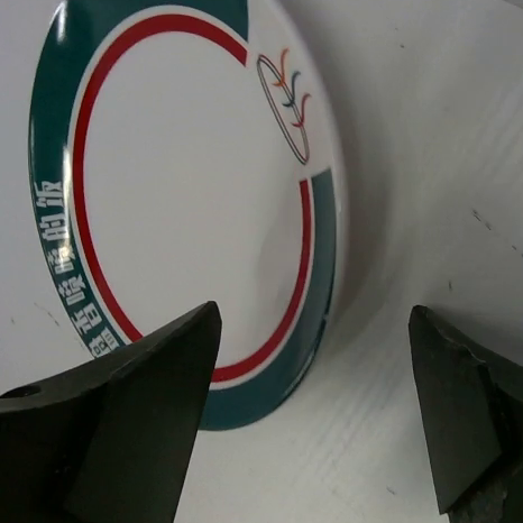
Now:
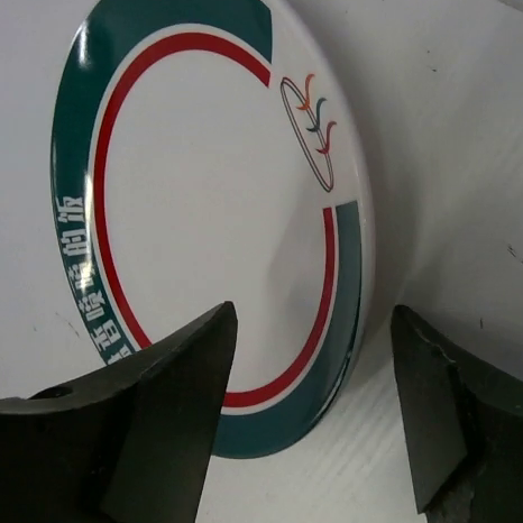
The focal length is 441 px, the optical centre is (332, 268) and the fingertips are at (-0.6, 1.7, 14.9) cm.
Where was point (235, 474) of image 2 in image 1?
[214, 446]
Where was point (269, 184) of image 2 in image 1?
[248, 161]
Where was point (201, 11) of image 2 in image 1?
out of view
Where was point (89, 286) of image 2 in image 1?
[69, 271]
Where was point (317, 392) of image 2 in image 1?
[294, 359]
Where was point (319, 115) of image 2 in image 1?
[294, 89]
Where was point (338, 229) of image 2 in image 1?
[314, 200]
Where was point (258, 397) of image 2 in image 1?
[239, 370]
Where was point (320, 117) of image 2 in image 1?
[295, 91]
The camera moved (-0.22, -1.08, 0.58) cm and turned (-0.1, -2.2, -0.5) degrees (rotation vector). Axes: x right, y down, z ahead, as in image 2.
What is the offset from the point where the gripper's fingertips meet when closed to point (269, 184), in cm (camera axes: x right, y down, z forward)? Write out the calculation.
Match in image 1: (248, 161)
Lens distortion: small
Corrected for the turn = (248, 161) rotated by (0.1, 2.2, 0.5) degrees = (266, 160)
Disparity in y = 160 - 184 = -24 px
Pixels from centre = 160 - 268 = -108 px
Depth = (focal length × move down - pixels from centre × move ahead) / disparity = (441 × (-1.08) - (-108) × 0.58) / (-24) = (-476.28 - (-62.64)) / (-24) = -413.64 / (-24) = 17.2 cm
Right of the camera = (x - centre x) × depth / focal length = (269 - 332) × 17.2 / 441 = -2.5 cm
Down from the camera = (y - centre y) × depth / focal length = (184 - 268) × 17.2 / 441 = -3.3 cm
Offset = (right, down, depth) - fingertips = (-2.5, -3.3, 17.2) - (-0.6, 1.7, 14.9) = (-1.9, -5.0, 2.3) cm
Between the fingers? no
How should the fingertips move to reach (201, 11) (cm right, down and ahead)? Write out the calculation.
Match in image 1: out of view, so can't triangulate
Depth ≈ 16.6 cm
Right of the camera = (x - centre x) × depth / focal length = (201 - 332) × 16.6 / 441 = -4.9 cm
Down from the camera = (y - centre y) × depth / focal length = (11 - 268) × 16.6 / 441 = -9.7 cm
Offset = (right, down, depth) - fingertips = (-4.9, -9.7, 16.6) - (-0.6, 1.7, 14.9) = (-4.3, -11.4, 1.7) cm
Between the fingers? no
